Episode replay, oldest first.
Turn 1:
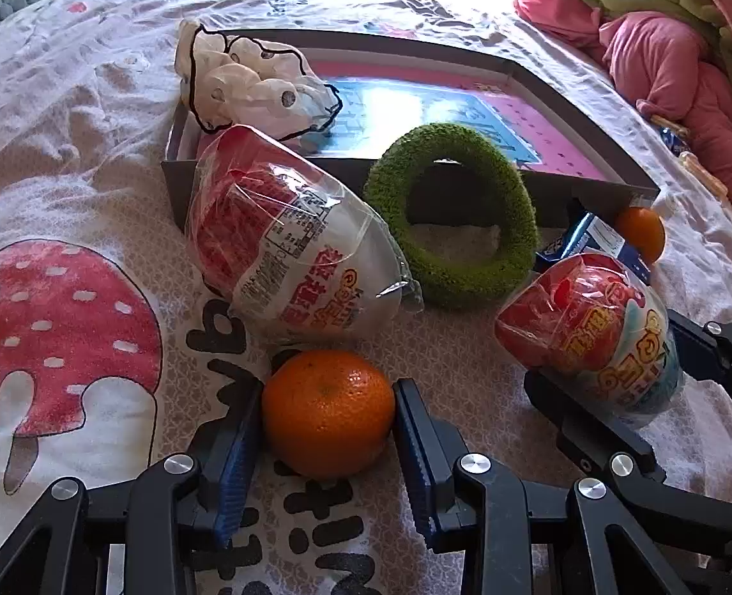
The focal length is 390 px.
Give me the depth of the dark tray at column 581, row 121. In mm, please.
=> 280 millimeters
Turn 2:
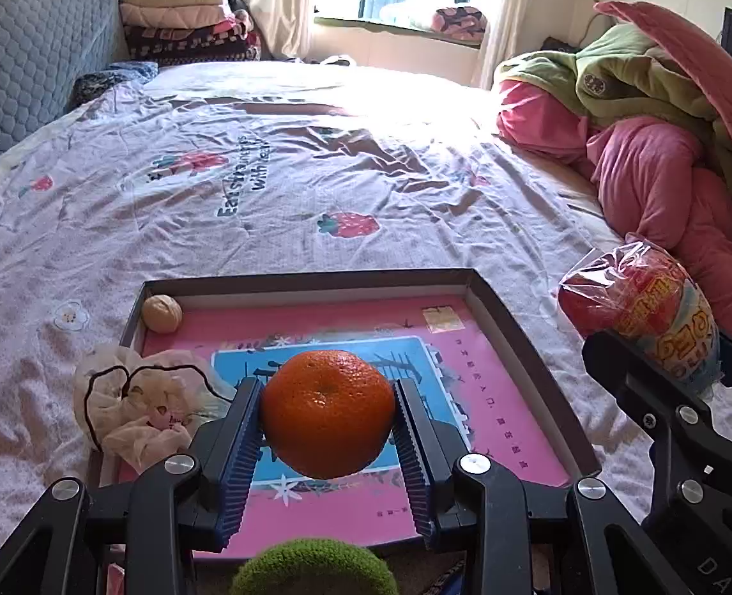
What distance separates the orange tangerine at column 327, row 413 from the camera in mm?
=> 99 millimeters
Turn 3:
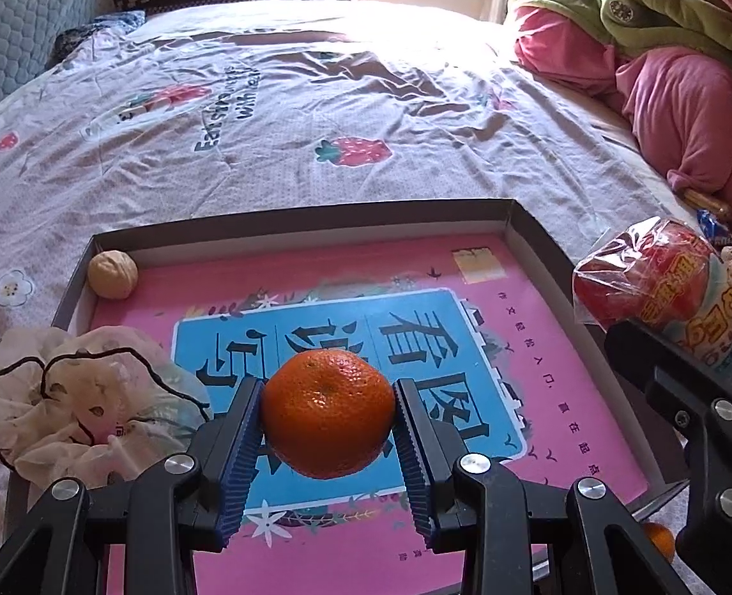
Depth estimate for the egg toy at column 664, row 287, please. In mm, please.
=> 93 millimeters
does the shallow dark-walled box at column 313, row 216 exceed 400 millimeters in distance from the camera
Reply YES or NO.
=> NO
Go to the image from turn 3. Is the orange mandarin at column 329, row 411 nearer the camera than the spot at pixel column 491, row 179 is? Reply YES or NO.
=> YES
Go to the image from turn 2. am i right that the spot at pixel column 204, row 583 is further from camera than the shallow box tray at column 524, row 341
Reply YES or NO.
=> NO
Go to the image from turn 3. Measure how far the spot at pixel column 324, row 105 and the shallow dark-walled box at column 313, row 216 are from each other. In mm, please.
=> 247 millimeters
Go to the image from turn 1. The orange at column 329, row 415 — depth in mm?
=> 100 millimeters
